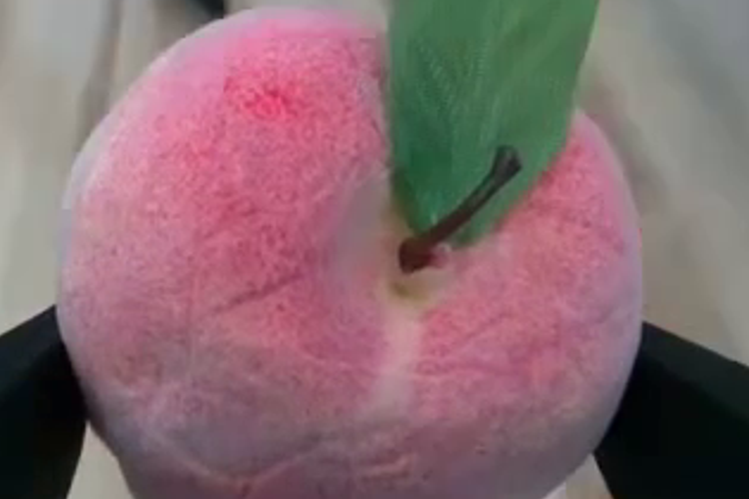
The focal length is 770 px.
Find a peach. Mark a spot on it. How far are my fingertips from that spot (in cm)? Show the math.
Where the fingertips would meet: at (342, 337), depth ≈ 10.9 cm
Peach: at (348, 405), depth ≈ 7.4 cm
Ahead = object depth - fingertip depth = 7.4 - 10.9 = -3.5 cm
Right of the fingertips ≈ -0.3 cm
Down from the fingertips ≈ 0.0 cm
Distance = sqrt(ahead^2 + right^2 + down^2) = sqrt((-3.5)^2 + (-0.3)^2 + 0.0^2) = 3.5 cm
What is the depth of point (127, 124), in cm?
8.3
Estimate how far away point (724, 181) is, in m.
0.331
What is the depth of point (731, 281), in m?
0.303
